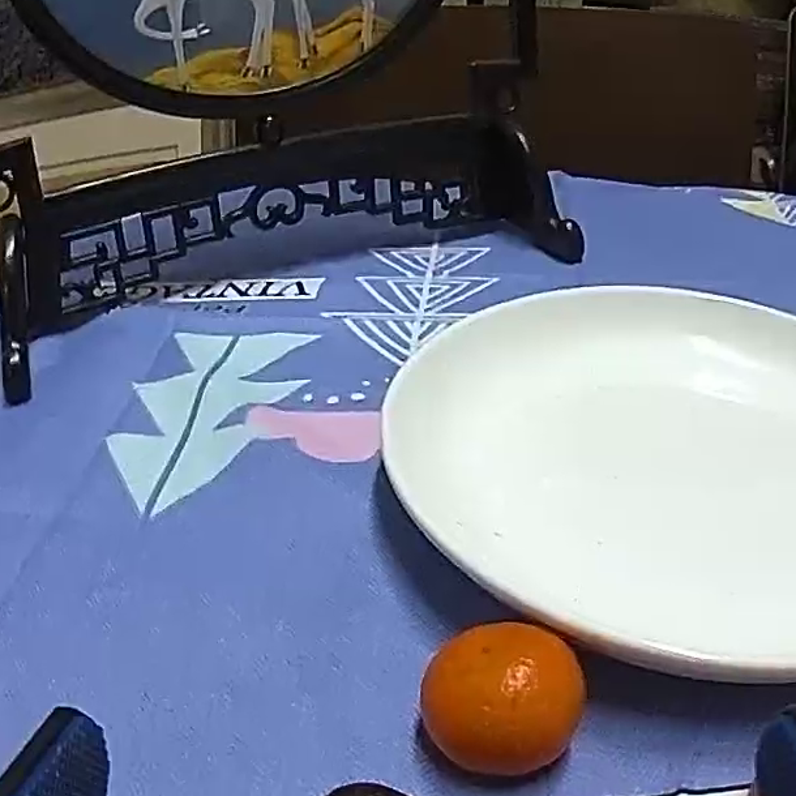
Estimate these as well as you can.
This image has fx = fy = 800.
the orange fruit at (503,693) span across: 4.4 cm
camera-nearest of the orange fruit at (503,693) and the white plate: the orange fruit
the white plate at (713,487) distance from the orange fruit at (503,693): 15.6 cm
